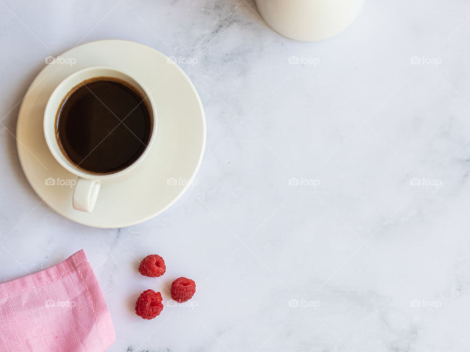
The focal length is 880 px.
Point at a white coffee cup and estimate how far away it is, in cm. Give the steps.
Pixel: (50, 132)
Endpoints: (86, 210), (95, 65)
Apparent size = sqrt((95 - 86)^2 + (210 - 65)^2) = 145 px
Actual size: about 9.4 cm
Distance = focal length * actual size / apparent size = 880 * 9.4 / 145 = 57.0 cm
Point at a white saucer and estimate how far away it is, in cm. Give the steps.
Pixel: (158, 163)
Endpoints: (27, 177), (199, 101)
Apparent size = sqrt((199 - 27)^2 + (177 - 101)^2) = 188 px
Actual size: about 12.8 cm
Distance = focal length * actual size / apparent size = 880 * 12.8 / 188 = 59.9 cm
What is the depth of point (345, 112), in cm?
63.7
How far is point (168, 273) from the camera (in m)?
0.628
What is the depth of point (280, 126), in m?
0.634
